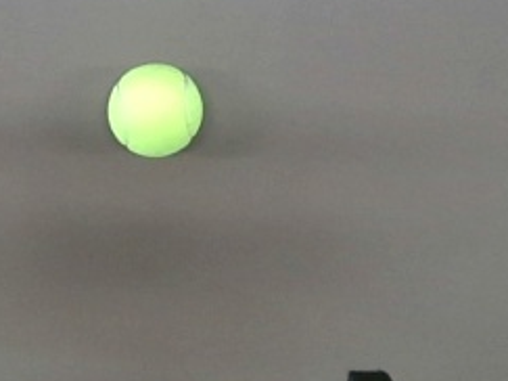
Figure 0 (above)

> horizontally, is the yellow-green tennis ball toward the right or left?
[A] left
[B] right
A
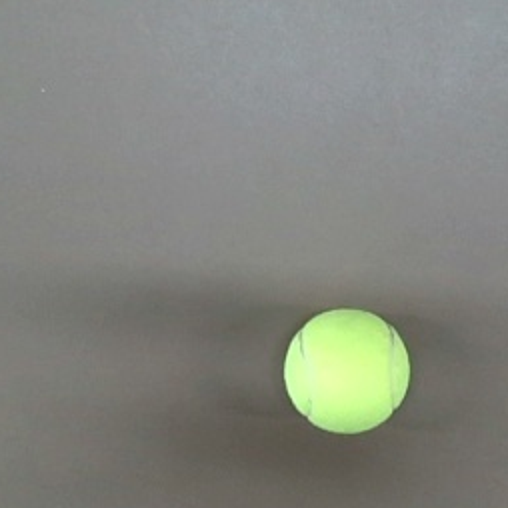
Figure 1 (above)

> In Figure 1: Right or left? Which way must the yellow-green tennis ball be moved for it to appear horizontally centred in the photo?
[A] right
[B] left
B
